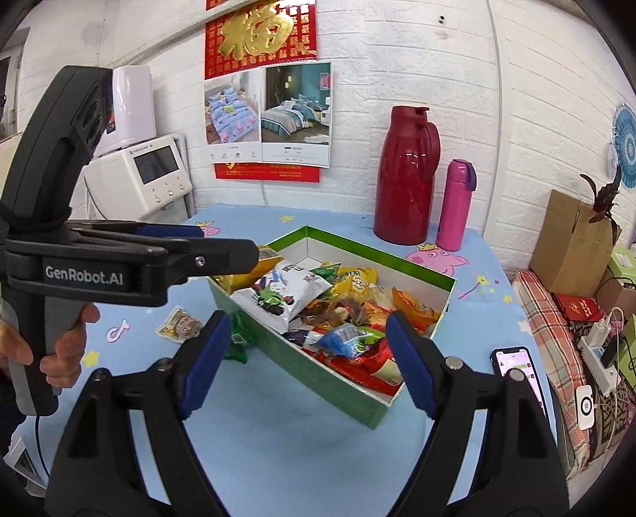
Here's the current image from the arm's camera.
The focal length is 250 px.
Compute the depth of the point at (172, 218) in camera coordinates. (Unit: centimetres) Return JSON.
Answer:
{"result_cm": 77.9}
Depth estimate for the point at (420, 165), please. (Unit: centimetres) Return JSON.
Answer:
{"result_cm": 43.7}
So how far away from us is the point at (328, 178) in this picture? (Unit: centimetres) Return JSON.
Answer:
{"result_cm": 64.8}
